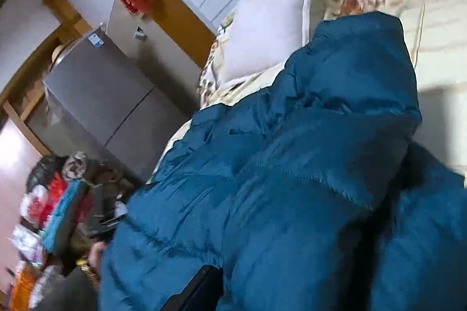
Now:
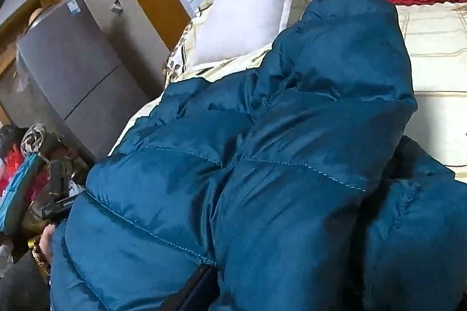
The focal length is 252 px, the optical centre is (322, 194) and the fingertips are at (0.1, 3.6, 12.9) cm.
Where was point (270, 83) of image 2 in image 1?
[286, 103]
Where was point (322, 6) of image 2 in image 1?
[329, 28]
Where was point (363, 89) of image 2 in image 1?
[371, 104]
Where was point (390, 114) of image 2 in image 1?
[395, 127]
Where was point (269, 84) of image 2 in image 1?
[285, 105]
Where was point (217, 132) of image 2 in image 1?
[236, 154]
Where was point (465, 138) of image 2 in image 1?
out of view
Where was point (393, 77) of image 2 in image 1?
[398, 92]
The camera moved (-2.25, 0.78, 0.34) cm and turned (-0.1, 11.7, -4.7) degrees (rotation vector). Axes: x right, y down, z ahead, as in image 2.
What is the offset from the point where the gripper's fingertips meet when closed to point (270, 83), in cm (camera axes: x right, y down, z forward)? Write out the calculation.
In image 1: (286, 103)
Lens distortion: too large to triangulate
Estimated depth ≈ 17.2 cm
Right of the camera ≈ -3.9 cm
Down from the camera ≈ -8.3 cm
From the fingertips = (right, down, depth) - fingertips = (-3.9, -8.3, 17.2) - (0.1, 3.6, 12.9) = (-4.0, -11.9, 4.3) cm
If I closed now, would that point be between the fingertips? no
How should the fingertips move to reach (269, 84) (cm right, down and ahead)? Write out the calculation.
In image 1: (285, 105)
Lens distortion: noticeable, but triangulation still works here
Without the rotation = (285, 105) rotated by (0.1, -11.7, 4.7) degrees = (238, 95)
Disparity in x = 238 - 269 = -31 px
Pixels from centre = 238 - 322 = -84 px
Depth = (focal length * move right - pixels from centre * move ahead) / disparity = (252 * (-2.25) - (-84) * 0.34) / (-31) = (-567 - (-28.56)) / (-31) = -538.44 / (-31) = 17.4 cm
Right of the camera ≈ -4.0 cm
Down from the camera ≈ -8.3 cm
From the fingertips = (right, down, depth) - fingertips = (-4.0, -8.3, 17.4) - (0.1, 3.6, 12.9) = (-4.1, -11.9, 4.5) cm
If I closed now, would that point be between the fingertips? no
